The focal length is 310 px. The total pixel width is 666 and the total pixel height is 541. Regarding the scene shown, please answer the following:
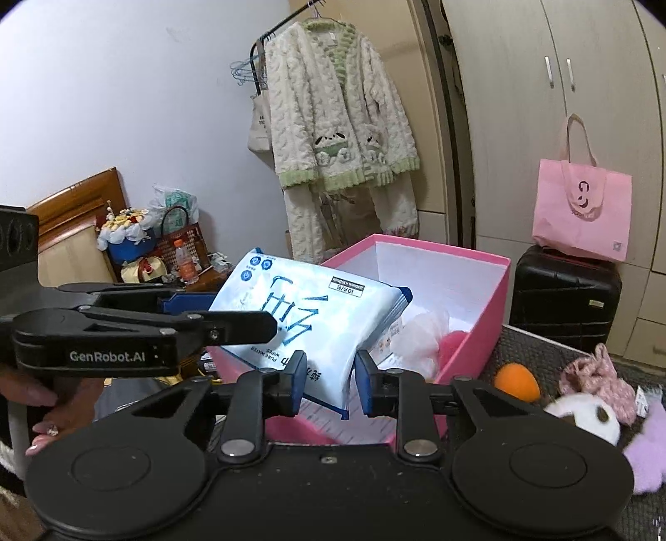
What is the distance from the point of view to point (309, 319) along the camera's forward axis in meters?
0.162

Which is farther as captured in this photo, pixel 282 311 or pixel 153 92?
pixel 153 92

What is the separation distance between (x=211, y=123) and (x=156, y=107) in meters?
0.293

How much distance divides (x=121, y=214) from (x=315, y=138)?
2.670 ft

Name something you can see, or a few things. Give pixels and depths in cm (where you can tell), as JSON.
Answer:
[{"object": "open pink box", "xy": [478, 333], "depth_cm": 24.8}, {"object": "orange ball", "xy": [516, 381], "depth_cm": 25.7}, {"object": "black suitcase", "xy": [561, 300], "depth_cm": 70.1}, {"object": "pink tote", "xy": [583, 207], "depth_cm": 63.3}, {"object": "white plush", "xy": [587, 416]}]

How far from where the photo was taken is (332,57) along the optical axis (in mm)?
859

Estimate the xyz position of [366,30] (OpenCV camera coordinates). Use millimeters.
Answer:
(165, -1122, 987)

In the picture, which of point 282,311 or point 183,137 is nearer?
point 282,311

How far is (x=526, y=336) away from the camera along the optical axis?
0.353 m

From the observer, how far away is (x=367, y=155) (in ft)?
3.352

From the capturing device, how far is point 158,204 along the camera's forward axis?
115.2cm

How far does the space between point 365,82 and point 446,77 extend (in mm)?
386

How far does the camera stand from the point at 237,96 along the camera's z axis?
4.216 ft

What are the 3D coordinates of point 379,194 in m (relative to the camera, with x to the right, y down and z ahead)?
(0.215, -0.395, 1.245)

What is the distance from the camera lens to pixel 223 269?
1162mm

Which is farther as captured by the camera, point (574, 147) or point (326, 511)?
point (574, 147)

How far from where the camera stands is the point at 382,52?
1.005m

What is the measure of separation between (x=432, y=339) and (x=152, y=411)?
0.952ft
